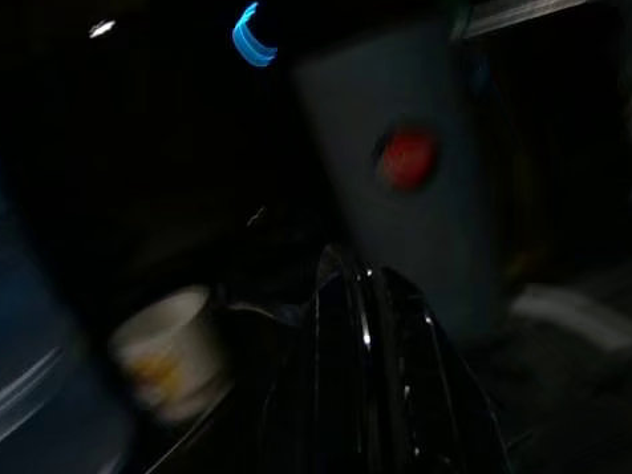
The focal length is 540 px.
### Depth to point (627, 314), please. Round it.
44 centimetres or so.

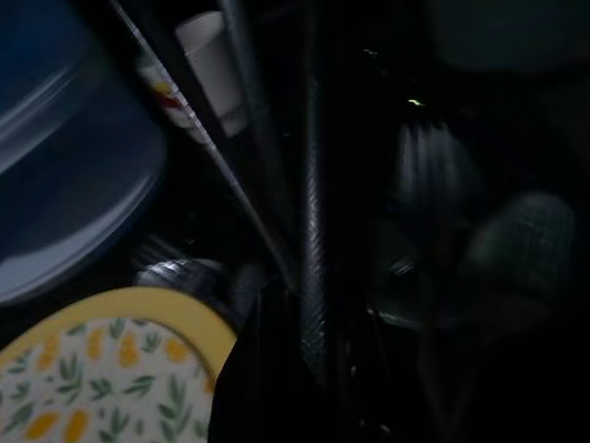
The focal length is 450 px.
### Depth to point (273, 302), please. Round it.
8 centimetres or so.

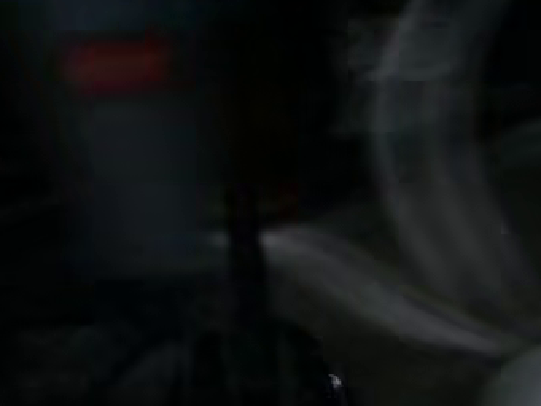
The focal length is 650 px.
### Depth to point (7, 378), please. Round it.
40 centimetres or so.

